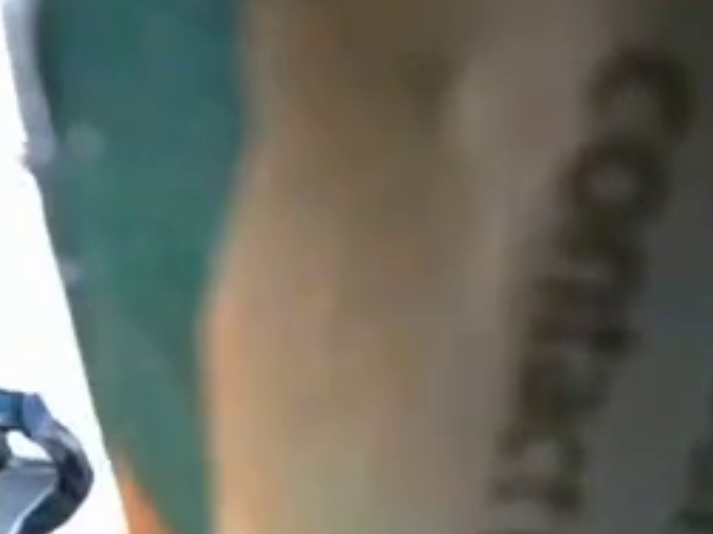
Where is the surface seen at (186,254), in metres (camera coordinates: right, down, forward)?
(-0.008, -0.001, 0.051)

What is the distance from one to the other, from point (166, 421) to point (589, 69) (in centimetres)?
3.2

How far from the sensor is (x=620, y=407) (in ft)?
0.15

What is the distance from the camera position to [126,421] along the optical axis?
0.186 feet

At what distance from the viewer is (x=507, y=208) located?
0.04 meters

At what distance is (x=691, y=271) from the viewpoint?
0.04 m

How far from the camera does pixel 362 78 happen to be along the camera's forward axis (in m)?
0.04

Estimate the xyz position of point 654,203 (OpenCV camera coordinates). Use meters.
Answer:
(0.014, -0.003, 0.041)

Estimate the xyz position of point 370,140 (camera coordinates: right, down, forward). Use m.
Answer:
(0.001, -0.006, 0.046)

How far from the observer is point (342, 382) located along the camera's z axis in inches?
2.00

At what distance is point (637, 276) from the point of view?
0.04 m

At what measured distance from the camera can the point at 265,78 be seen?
0.05 metres

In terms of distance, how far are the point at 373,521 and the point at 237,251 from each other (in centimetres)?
1.7

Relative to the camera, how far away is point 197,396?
0.06 metres
